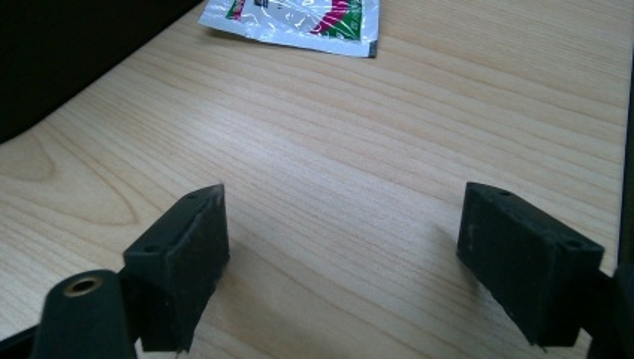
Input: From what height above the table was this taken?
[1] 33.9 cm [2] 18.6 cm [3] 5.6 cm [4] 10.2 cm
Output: [4]
